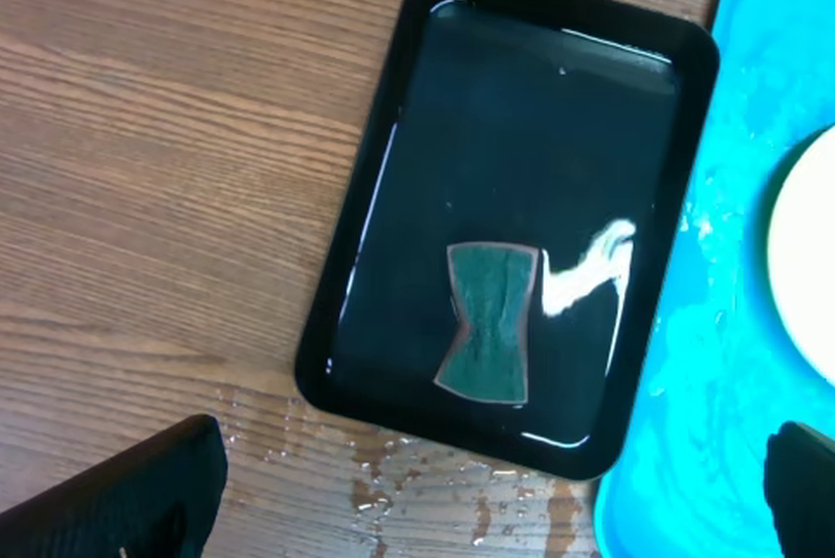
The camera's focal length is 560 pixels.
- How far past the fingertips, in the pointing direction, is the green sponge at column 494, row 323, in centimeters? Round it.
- Roughly 20 cm.
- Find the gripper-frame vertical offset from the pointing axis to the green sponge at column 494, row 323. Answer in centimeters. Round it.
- Down by 11 cm.
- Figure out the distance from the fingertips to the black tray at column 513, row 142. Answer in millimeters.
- About 276 mm.
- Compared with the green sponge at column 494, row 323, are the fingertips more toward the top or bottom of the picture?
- Bottom.
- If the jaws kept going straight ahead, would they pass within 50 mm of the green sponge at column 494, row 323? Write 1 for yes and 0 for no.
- 0
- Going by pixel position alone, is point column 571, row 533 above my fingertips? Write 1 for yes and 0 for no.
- 0.
